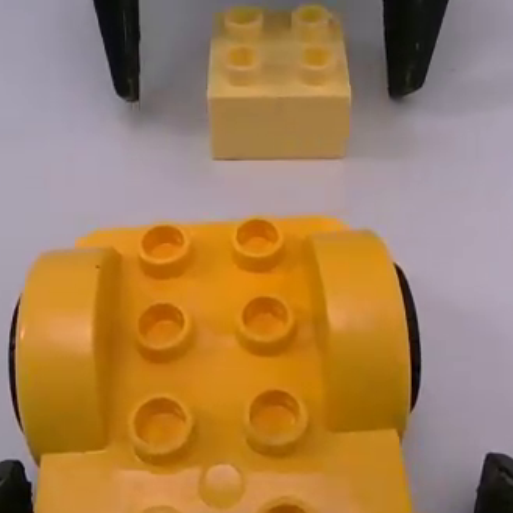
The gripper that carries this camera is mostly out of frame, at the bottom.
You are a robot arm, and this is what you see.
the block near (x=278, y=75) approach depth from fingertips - 2.9 inches.
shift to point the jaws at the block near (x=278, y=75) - 0.2 inches to the right and 2.0 inches up.
